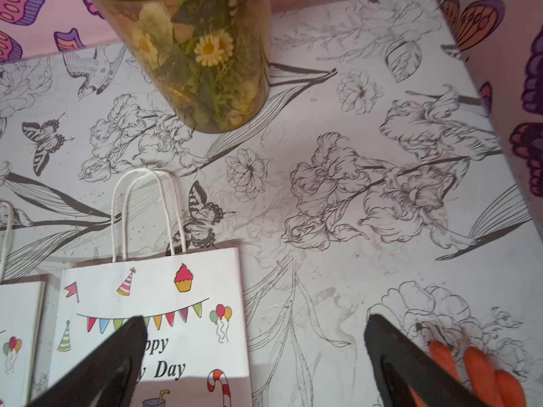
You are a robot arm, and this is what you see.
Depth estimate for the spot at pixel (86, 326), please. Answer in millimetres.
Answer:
241
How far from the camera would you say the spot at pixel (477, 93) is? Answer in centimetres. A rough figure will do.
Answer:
31
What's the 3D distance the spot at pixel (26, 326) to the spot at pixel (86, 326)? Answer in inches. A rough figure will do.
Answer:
3
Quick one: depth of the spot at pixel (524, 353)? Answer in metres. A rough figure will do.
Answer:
0.23
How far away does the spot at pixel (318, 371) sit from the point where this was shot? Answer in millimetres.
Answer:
228
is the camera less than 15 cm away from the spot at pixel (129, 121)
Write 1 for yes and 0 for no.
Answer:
0
